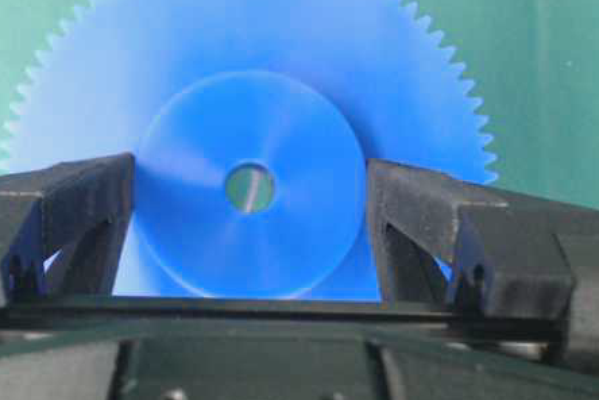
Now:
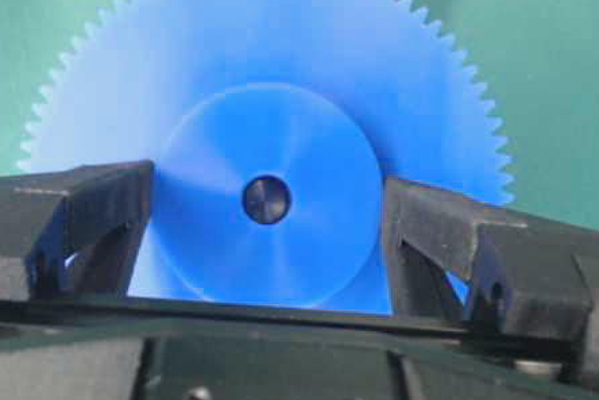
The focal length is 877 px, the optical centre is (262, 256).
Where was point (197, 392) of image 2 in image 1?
moved
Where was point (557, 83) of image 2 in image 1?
hidden
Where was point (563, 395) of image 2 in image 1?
on the gripper
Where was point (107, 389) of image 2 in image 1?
moved
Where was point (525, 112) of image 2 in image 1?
hidden
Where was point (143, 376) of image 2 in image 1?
on the gripper
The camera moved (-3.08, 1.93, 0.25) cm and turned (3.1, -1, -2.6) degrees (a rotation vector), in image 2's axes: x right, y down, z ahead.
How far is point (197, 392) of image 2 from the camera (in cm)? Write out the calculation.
In image 1: it moved, so can't triangulate
Depth ≈ 8.9 cm
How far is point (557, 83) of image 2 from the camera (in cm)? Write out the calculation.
In image 1: hidden, so can't triangulate
Depth ≈ 30.4 cm
